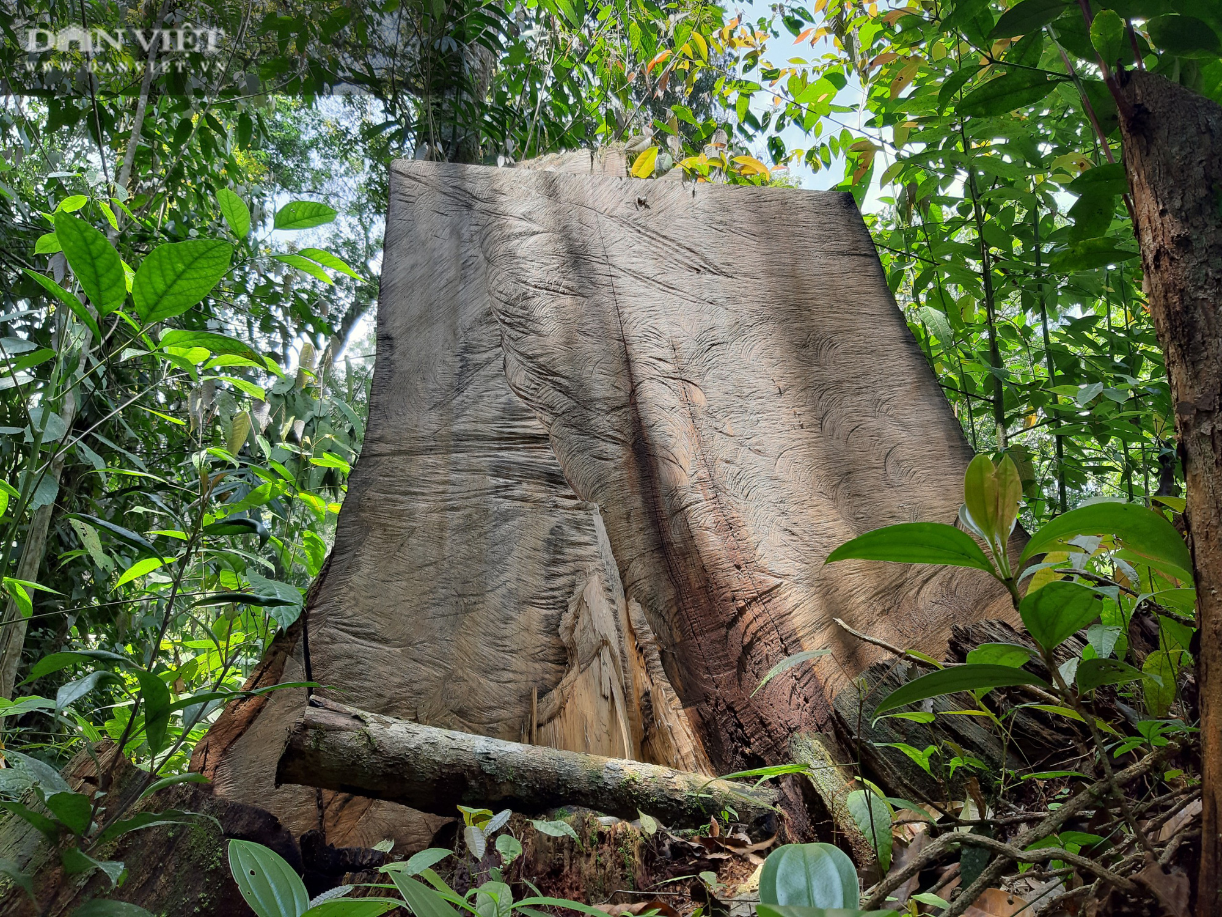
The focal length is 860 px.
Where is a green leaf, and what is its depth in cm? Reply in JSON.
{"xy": [957, 683], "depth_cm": 94.2}
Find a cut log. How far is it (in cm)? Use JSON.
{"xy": [621, 478], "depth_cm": 205.3}
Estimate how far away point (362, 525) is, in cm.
195.8
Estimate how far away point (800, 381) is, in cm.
224.9
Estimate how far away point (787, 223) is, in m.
2.54
